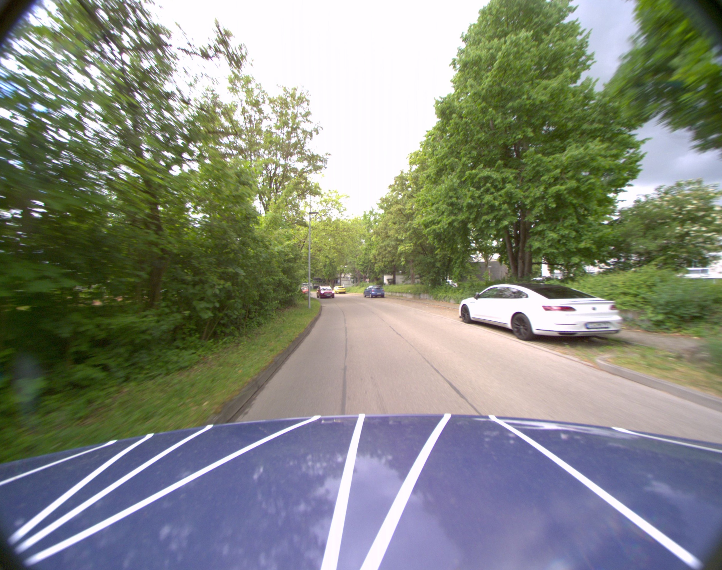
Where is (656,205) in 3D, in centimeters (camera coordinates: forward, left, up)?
(932, -1080, 302)

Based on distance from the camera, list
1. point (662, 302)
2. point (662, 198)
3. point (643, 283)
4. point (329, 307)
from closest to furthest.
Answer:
point (662, 302) → point (643, 283) → point (662, 198) → point (329, 307)

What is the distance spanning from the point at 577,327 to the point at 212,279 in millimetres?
7916

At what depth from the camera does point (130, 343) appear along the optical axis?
12.8 ft

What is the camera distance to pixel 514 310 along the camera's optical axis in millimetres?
6479

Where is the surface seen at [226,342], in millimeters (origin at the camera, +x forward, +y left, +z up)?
(6972, 3751, -1492)

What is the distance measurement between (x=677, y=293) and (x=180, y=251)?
1133cm

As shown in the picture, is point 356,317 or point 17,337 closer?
point 17,337

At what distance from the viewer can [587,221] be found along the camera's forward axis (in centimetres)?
1018

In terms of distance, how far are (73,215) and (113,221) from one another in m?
0.28

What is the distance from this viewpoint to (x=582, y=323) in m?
5.28

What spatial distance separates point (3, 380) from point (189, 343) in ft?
7.77

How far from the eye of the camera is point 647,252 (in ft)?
28.1

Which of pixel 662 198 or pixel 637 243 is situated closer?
pixel 637 243

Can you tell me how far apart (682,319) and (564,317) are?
3483mm

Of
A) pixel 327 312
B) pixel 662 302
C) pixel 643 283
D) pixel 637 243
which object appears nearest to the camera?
pixel 662 302

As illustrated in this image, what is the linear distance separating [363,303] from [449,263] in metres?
7.82

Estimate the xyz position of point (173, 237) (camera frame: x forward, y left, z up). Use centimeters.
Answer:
(456, 341, 90)

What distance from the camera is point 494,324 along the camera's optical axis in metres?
7.34

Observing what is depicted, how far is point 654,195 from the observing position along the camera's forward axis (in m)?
10.4

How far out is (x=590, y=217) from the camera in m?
10.1

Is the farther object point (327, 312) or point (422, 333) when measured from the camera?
point (327, 312)

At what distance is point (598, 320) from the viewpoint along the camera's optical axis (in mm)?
5300
